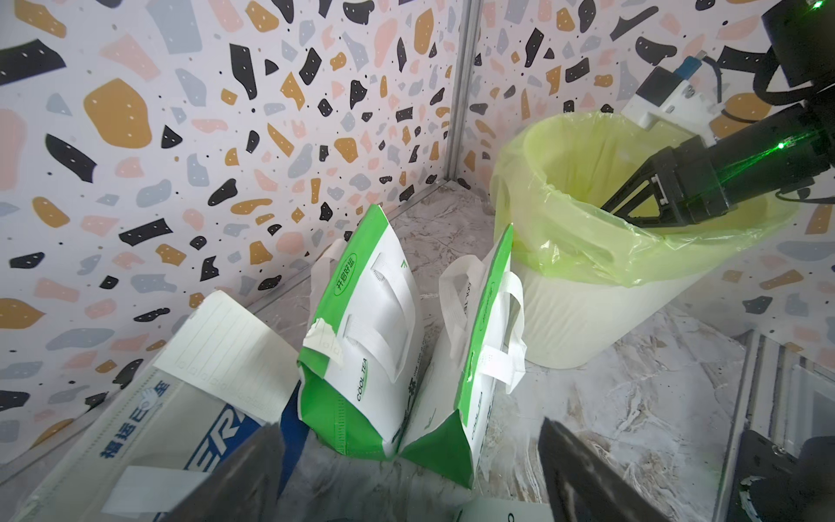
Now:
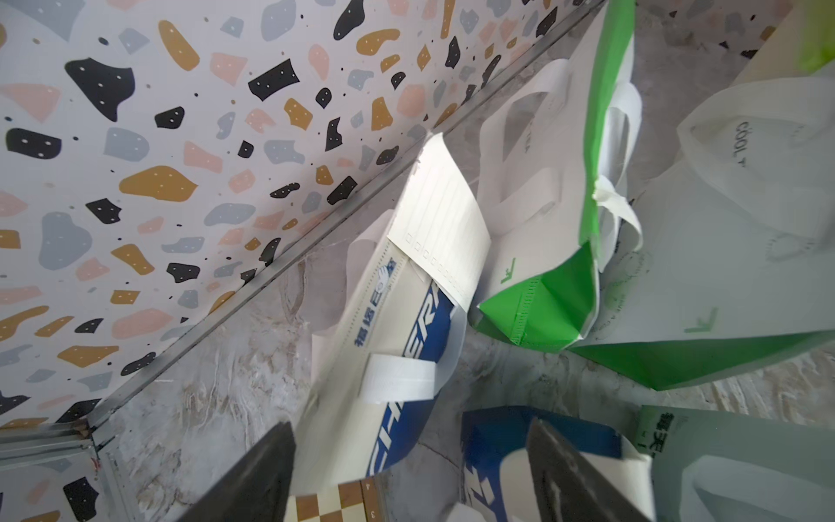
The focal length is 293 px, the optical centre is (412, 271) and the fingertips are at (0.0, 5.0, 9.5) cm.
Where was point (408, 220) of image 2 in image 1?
[182, 351]
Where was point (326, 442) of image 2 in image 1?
out of view
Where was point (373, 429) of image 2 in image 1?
out of view
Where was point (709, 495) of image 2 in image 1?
out of view
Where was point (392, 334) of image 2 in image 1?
[164, 447]
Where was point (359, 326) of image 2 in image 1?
[109, 440]
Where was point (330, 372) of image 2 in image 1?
[59, 483]
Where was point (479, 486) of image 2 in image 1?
out of view
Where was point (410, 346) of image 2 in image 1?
[199, 459]
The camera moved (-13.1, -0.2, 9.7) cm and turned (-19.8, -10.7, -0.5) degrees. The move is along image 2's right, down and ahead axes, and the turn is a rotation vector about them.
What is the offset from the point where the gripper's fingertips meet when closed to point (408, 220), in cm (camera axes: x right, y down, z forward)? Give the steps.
In image 1: (182, 351)
Lens distortion: small
Corrected for the turn = (182, 351) rotated by (19.8, 10.7, 0.5) degrees = (265, 243)
Disparity in x = 265 - 408 = -143 px
Pixels from centre = 265 - 412 = -147 px
Depth = (focal length · move right - pixels from centre · move ahead) / disparity = (293 · (-13.1) - (-147) · 9.7) / (-143) = (-3838.3 - (-1425.9)) / (-143) = -2412.4 / (-143) = 16.9 cm
Right of the camera ≈ -0.3 cm
Down from the camera ≈ -2.7 cm
From the fingertips = (right, down, depth) - fingertips = (-0.3, -2.7, 16.9) - (0.0, 5.0, 9.5) = (-0.3, -7.7, 7.4) cm
Between the fingers? no
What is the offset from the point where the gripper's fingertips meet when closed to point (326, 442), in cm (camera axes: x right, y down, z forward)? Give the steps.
In image 1: out of view, so can't triangulate
Depth ≈ 14.4 cm
Right of the camera ≈ -4.2 cm
Down from the camera ≈ 7.8 cm
From the fingertips = (right, down, depth) - fingertips = (-4.2, 7.8, 14.4) - (0.0, 5.0, 9.5) = (-4.2, 2.8, 4.9) cm
Between the fingers? no
